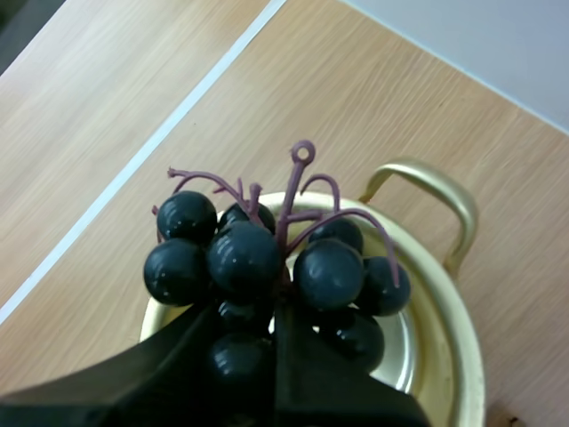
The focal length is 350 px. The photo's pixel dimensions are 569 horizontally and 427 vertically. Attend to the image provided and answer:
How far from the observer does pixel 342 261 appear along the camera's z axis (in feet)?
0.339

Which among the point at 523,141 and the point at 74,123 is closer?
the point at 523,141

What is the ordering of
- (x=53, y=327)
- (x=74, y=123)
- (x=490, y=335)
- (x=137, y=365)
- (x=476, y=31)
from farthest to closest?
(x=74, y=123) → (x=53, y=327) → (x=476, y=31) → (x=490, y=335) → (x=137, y=365)

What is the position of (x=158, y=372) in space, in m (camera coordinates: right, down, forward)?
(-0.024, 0.029, 0.063)

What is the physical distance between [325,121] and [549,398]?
0.710 ft

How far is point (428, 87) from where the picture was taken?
0.240 meters

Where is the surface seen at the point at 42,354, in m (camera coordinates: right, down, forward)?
(-0.205, 0.115, 0.285)

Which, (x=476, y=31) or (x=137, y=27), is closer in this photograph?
(x=476, y=31)

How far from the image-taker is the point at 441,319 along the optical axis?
143 mm

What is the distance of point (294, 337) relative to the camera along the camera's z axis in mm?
83

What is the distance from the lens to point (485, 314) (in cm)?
20.2

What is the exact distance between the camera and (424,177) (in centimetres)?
14.0

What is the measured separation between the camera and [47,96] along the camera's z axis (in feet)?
1.148

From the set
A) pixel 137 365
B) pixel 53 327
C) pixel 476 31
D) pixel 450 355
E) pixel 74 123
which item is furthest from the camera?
pixel 74 123

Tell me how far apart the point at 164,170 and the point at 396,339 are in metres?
0.220

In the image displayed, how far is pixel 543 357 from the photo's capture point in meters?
0.189

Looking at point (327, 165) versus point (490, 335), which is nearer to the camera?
point (490, 335)

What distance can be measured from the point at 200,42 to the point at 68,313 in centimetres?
26.1

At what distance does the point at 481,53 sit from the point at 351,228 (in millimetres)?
189

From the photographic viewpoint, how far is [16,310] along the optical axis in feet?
0.992

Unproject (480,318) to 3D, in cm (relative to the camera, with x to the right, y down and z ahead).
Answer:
(11.5, 6.0, 20.2)

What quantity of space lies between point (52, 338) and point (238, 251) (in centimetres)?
27.6
